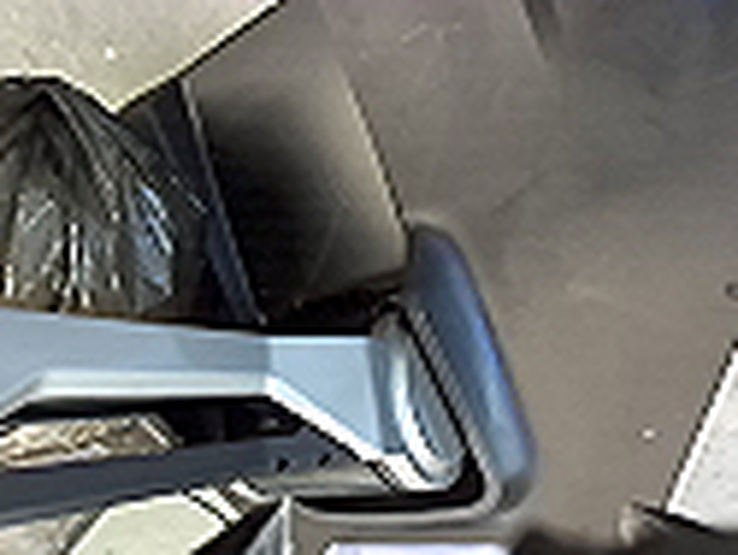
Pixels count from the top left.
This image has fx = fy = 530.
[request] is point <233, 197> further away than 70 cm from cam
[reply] no
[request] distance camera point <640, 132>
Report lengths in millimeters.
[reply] 303 mm
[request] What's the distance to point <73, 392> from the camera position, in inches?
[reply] 8.0 in
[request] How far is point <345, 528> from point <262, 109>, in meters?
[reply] 0.391 m
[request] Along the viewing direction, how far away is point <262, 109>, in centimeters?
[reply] 47.1 cm
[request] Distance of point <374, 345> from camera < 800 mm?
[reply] yes
